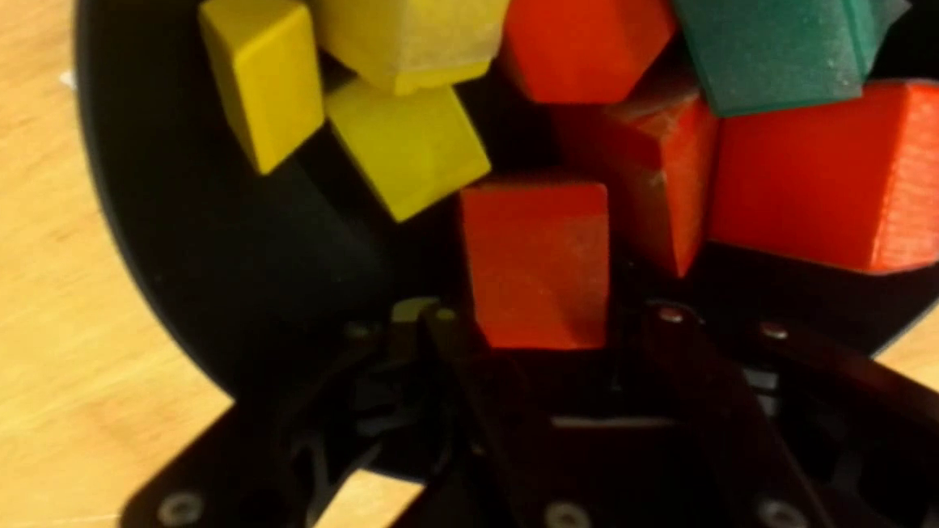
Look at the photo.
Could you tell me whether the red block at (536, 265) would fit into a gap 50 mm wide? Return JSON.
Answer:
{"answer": true}
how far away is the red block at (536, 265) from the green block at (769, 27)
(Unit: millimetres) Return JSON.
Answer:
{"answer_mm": 64}
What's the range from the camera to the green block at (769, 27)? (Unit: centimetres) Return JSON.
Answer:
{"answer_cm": 10.4}
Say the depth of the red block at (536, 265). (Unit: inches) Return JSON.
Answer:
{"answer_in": 5.4}
